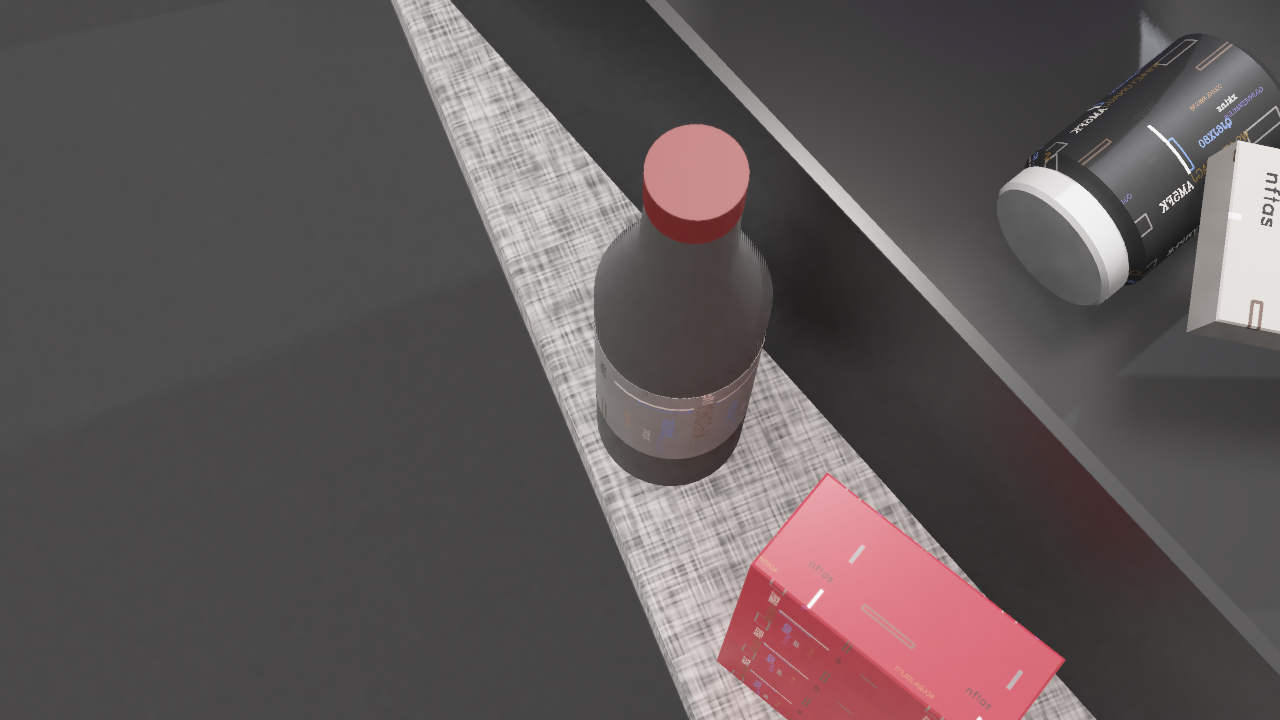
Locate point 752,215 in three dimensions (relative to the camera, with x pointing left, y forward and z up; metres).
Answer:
(-0.041, 0.626, 0.052)

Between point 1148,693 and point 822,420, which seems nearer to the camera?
point 1148,693

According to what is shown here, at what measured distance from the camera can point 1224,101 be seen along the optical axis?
68.2 centimetres

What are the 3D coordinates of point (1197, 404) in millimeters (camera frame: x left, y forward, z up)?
(-229, 710, -18)

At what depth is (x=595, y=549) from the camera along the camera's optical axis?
1442 millimetres

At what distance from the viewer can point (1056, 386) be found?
2.334 feet

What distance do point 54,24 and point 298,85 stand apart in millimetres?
237

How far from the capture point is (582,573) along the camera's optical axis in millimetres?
1435

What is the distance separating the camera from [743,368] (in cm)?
58.5

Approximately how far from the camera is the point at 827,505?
1.694ft

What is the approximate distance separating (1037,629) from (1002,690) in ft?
0.548

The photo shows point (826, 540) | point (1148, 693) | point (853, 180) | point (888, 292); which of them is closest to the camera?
point (826, 540)

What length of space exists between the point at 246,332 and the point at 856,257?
3.342 feet

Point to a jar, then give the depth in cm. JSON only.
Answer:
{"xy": [1136, 168], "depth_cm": 67.1}

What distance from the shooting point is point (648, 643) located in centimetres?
141.7

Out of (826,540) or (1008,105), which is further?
(1008,105)

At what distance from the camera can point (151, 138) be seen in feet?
5.118

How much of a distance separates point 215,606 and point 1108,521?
1.024 meters
